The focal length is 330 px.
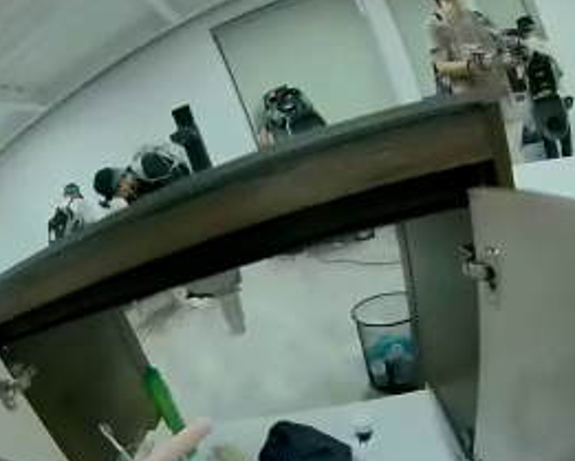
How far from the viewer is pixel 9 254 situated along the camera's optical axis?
4.00m

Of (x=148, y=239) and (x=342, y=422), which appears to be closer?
(x=148, y=239)

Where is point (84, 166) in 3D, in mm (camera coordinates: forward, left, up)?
(3864, 2461, 954)

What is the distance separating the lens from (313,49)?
12.376 ft

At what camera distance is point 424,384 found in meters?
0.78

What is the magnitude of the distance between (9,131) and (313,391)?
4.91 metres

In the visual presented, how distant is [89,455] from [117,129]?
4078 millimetres

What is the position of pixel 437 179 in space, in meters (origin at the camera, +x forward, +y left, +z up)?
(0.347, -0.147, 0.054)

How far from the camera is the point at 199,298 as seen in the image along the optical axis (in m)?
2.69

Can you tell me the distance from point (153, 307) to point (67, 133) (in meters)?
2.66

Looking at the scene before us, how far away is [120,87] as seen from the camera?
376.5 centimetres

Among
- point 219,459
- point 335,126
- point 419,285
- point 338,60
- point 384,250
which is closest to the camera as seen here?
point 335,126

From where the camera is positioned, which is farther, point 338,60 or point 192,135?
point 338,60

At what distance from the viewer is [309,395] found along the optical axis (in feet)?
3.68

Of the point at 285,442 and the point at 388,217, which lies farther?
the point at 285,442

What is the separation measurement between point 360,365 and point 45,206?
4511mm

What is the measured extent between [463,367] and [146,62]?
14.185 feet

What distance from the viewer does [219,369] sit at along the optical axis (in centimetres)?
147.9

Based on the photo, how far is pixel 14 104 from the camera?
3.09m

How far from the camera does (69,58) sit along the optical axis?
10.855ft

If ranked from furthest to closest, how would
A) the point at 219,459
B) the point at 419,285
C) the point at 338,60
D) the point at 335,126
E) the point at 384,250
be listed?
the point at 338,60 → the point at 384,250 → the point at 419,285 → the point at 219,459 → the point at 335,126

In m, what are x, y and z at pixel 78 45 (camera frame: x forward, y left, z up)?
(3.190, 2.044, 2.166)

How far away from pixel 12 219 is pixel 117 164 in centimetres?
193.2
